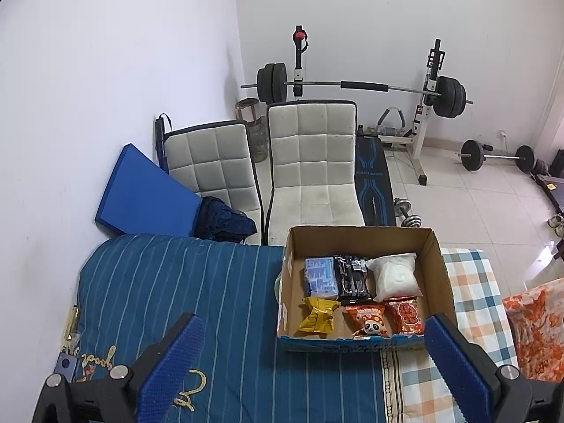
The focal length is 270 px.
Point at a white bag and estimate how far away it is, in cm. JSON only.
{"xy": [395, 277], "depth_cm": 56.1}
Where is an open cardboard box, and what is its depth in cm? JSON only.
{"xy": [439, 271], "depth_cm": 53.3}
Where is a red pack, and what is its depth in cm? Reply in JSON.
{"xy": [406, 315], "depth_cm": 52.7}
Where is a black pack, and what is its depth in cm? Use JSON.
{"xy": [354, 278], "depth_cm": 60.6}
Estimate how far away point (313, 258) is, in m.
0.664
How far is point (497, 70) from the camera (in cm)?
163.9
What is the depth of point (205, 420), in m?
0.406
